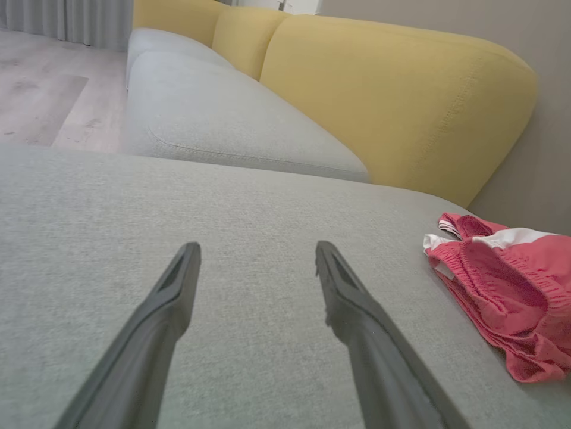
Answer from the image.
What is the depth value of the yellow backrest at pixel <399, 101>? About 0.753 m.
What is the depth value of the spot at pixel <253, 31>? About 1.608 m.
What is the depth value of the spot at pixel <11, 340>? About 0.122 m.
